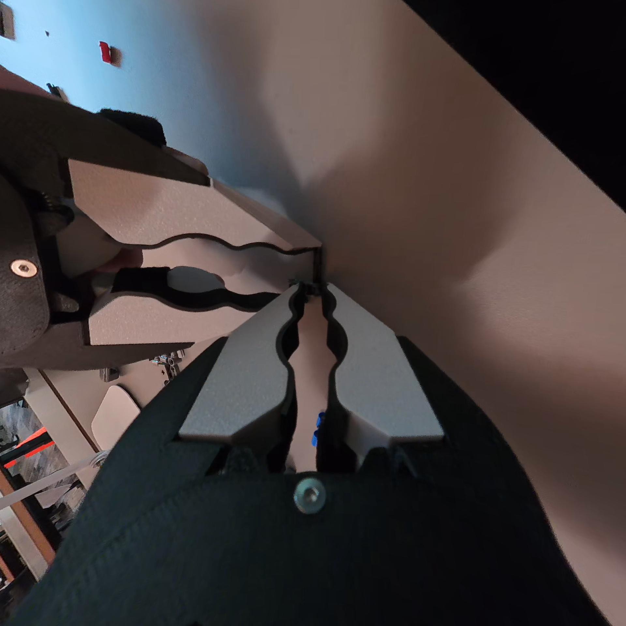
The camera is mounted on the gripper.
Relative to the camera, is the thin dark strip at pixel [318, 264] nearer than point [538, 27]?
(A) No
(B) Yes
A
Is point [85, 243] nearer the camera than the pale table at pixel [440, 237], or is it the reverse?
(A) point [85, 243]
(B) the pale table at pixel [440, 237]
A
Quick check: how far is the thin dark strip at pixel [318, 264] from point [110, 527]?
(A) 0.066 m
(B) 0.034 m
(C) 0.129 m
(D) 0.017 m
C
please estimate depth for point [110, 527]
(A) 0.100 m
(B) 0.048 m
B
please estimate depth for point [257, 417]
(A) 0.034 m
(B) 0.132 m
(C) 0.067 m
C
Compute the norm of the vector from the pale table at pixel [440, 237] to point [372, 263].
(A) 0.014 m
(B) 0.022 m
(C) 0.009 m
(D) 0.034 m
D
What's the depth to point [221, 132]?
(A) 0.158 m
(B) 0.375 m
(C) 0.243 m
A
